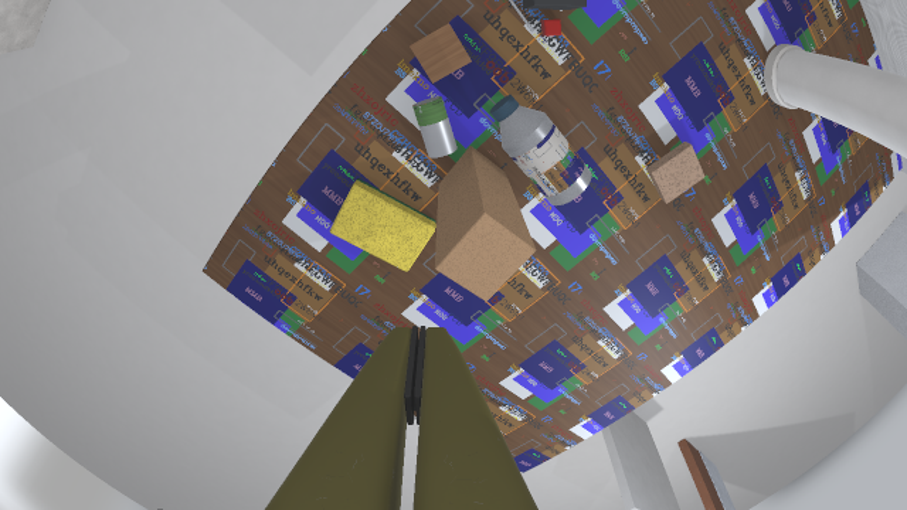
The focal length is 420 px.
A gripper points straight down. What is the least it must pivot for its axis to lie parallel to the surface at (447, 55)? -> 90°.
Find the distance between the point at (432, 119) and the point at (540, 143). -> 11 centimetres.
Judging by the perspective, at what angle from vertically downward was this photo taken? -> 30°.
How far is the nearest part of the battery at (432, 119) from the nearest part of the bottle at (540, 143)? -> 5 centimetres.
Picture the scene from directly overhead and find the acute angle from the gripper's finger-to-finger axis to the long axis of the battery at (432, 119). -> 74°.
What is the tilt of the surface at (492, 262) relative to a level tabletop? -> 0°.
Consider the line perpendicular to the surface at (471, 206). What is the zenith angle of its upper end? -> 90°.
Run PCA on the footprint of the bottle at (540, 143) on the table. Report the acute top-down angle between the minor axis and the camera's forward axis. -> 48°.
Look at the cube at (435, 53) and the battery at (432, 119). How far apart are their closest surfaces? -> 2 centimetres.
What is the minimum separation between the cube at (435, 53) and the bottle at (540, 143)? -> 5 centimetres.
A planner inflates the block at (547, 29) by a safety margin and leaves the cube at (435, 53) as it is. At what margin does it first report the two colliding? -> 8 centimetres.
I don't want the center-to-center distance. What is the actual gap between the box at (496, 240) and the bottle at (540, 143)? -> 2 centimetres.
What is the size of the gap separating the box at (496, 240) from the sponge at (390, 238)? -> 4 centimetres.
